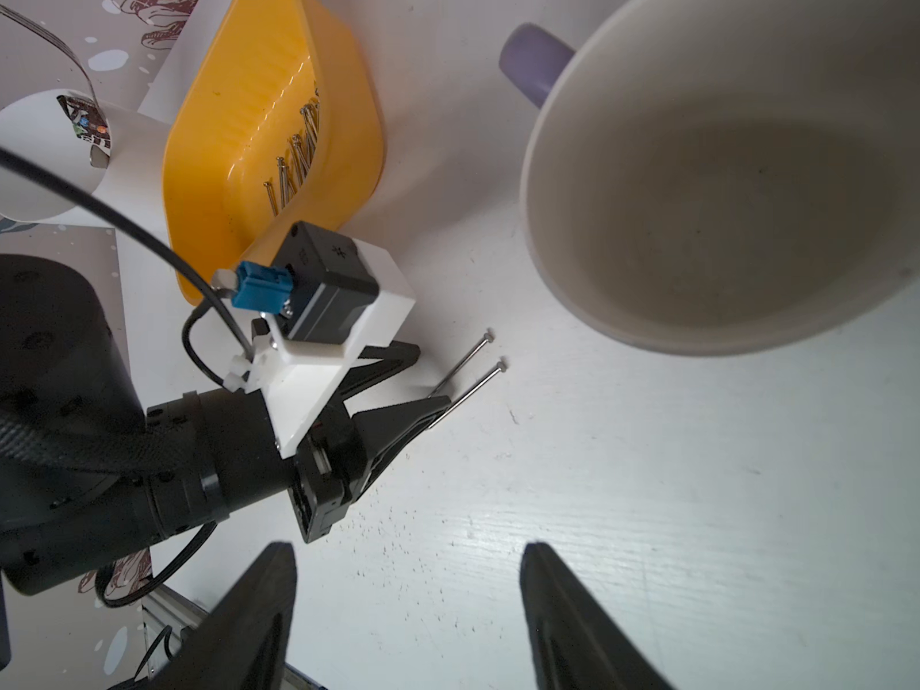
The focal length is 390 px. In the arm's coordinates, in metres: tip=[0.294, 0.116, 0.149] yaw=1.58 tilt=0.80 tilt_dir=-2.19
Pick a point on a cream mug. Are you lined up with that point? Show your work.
Cream mug: at (720, 179)
Where the gripper would land, going straight down: (580, 439)
Error right in the picture: about 0.054 m
Error up in the picture: about 0.112 m
Picture right, in the arm's axes = (cos(yaw), sin(yaw)) = (cos(1.58), sin(1.58)) = (-0.009, 1.000)
Picture up, in the arm's axes = (-sin(yaw), cos(yaw)) = (-1.000, -0.009)
Move = error right * picture right + error up * picture up = 0.054 * (-0.009, 1.000) + 0.112 * (-1.000, -0.009) = (-0.112, 0.053) m
Target = tip + move = (0.294, 0.116) + (-0.112, 0.053) = (0.182, 0.169) m
Distance to move = sqrt((-0.112)^2 + 0.053^2) = 0.124 m
Lined up (within 0.02 m)? 0.124 >= 0.02, so no
